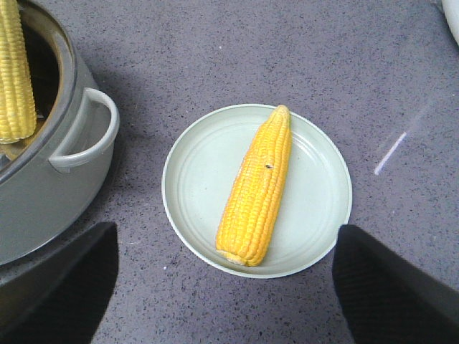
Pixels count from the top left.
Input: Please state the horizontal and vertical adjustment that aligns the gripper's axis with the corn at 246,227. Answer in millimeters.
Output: right by 17, then down by 101
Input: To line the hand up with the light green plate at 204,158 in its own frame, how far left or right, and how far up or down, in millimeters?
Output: left by 25, then down by 69
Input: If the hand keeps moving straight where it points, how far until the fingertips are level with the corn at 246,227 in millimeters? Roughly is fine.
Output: 178
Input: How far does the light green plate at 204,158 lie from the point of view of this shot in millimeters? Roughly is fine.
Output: 398
